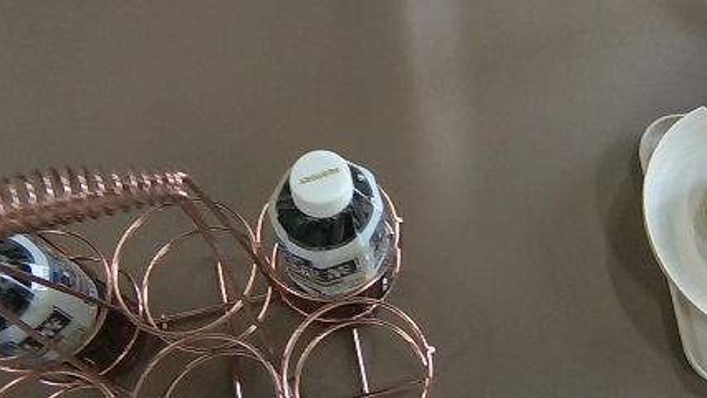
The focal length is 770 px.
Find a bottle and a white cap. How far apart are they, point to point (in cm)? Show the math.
Bottle: pixel (328, 218), depth ≈ 37.8 cm
White cap: pixel (322, 181), depth ≈ 37.3 cm
Gap across the image ≈ 1.8 cm
Depth gap = 37.8 - 37.3 = 0.5 cm
Distance = √(gap across the image² + depth gap²) = √(1.8² + 0.5²) = 1.9 cm
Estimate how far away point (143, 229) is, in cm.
59.0
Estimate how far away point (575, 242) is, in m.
0.600
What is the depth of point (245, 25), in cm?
66.3
